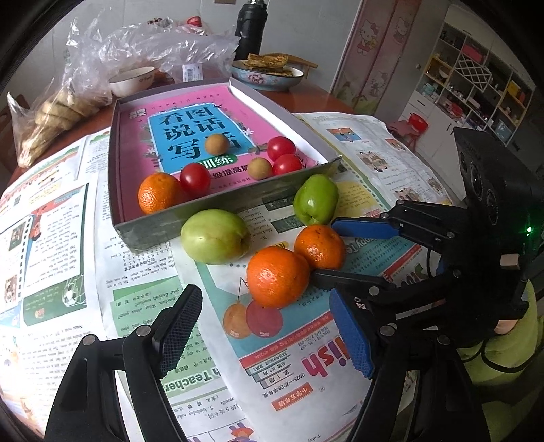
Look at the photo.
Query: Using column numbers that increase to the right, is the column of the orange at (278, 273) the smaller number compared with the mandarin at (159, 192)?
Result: no
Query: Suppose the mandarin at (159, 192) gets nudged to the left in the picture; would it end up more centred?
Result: no
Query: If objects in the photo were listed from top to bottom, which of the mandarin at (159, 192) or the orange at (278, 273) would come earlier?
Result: the mandarin
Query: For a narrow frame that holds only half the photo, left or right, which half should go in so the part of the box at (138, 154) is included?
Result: left
